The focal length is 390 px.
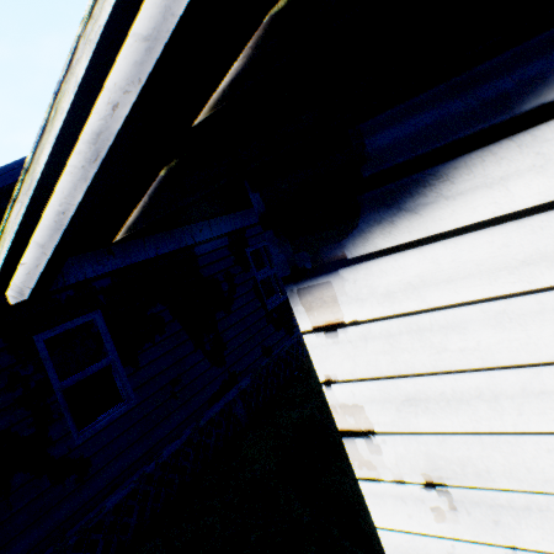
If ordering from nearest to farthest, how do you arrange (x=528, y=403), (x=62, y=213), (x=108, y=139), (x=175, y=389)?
(x=108, y=139), (x=528, y=403), (x=62, y=213), (x=175, y=389)

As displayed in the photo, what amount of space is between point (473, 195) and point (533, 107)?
0.92ft

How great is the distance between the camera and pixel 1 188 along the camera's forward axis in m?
5.34

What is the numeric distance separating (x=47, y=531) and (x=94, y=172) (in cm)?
554

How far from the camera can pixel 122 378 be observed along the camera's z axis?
6247mm

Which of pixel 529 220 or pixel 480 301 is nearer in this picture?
pixel 529 220

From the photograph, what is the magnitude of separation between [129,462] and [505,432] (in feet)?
19.5

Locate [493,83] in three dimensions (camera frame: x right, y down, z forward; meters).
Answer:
(0.62, -0.56, 1.11)

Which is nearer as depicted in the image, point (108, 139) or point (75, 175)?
point (108, 139)

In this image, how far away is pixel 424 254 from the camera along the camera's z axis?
4.47ft

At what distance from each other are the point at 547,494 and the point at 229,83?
187cm

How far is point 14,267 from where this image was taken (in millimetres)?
1774

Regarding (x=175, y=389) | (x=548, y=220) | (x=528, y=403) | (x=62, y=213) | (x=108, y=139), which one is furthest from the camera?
(x=175, y=389)

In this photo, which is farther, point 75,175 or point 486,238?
point 75,175

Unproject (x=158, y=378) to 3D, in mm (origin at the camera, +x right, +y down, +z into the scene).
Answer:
(-2019, 1690, 6728)

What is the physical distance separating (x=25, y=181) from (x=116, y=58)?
2.03ft

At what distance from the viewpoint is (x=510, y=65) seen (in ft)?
3.55

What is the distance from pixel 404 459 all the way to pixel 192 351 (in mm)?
6187

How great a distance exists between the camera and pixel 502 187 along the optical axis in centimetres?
119

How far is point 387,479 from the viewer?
1.73m

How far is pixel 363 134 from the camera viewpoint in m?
1.34

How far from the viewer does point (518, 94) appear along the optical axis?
1.09 metres

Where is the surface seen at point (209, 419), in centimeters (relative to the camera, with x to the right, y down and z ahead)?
(-127, 263, 755)
